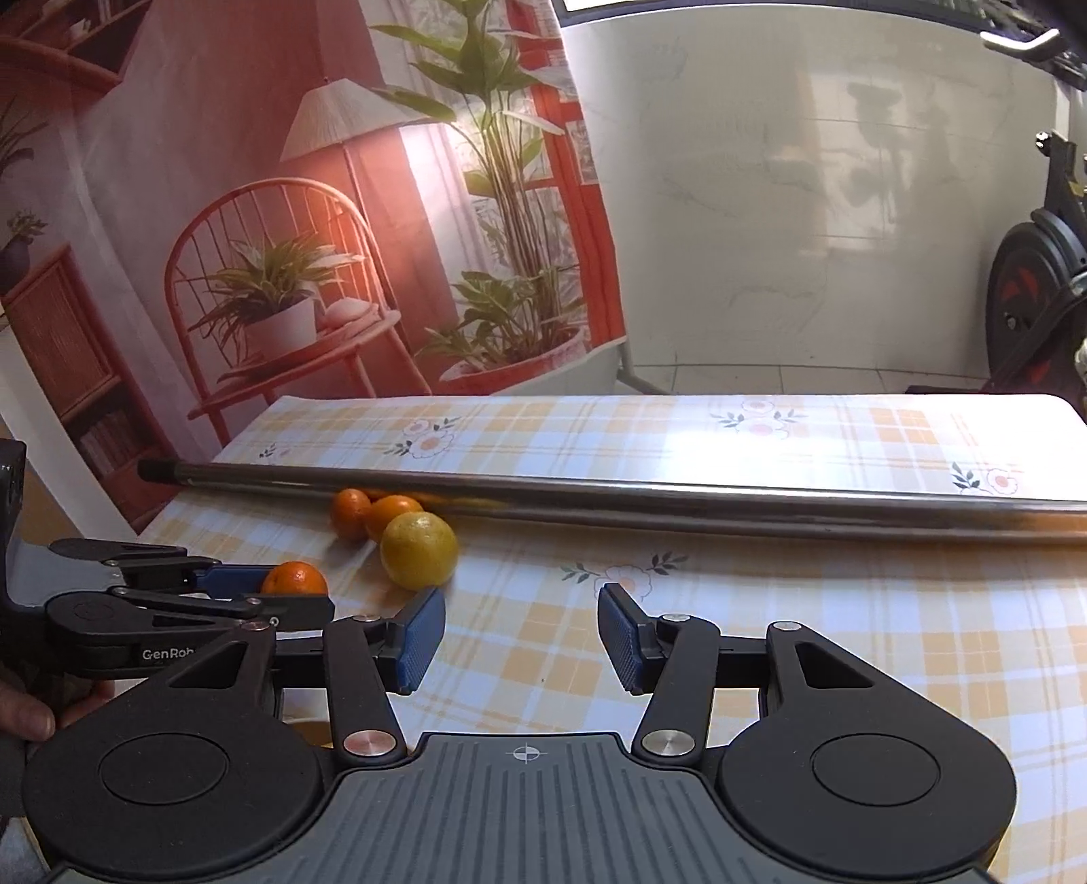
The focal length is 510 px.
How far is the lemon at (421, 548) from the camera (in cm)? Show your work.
Actual size ≈ 4.6 cm
Opposite edges: (381, 559), (456, 540)
Size in the image = √((456 - 381)² + (559 - 540)²) = 77 px
Depth = focal length × actual size / size in the image = 510 × 4.6 / 77 = 30.5 cm
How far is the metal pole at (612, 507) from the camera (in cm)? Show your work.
Actual size ≈ 2.7 cm
Opposite edges: (612, 526), (614, 480)
Size in the image = √((614 - 612)² + (526 - 480)²) = 46 px
Depth = focal length × actual size / size in the image = 510 × 2.7 / 46 = 29.9 cm
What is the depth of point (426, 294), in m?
0.946
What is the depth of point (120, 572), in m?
0.184
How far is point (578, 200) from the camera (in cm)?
96.1
